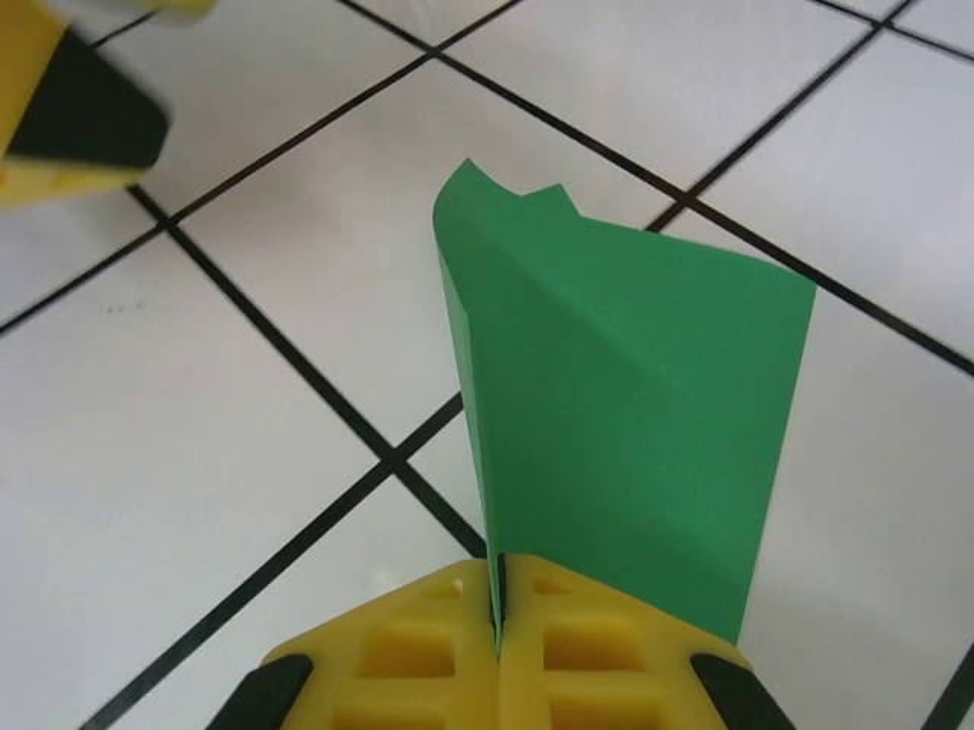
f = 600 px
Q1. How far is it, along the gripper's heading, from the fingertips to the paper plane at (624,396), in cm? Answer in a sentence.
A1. Looking down the gripper's axis, the fingertips are behind the paper plane at (624,396) by 4.5 centimetres.

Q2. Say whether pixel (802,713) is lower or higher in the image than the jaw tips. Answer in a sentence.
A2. Pixel (802,713) is lower in the image.

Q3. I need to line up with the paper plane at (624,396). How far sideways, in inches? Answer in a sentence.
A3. The lateral shift required before the jaws line up with the paper plane at (624,396) is 1.1 inches to the right.

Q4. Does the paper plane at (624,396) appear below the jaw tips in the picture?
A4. No.

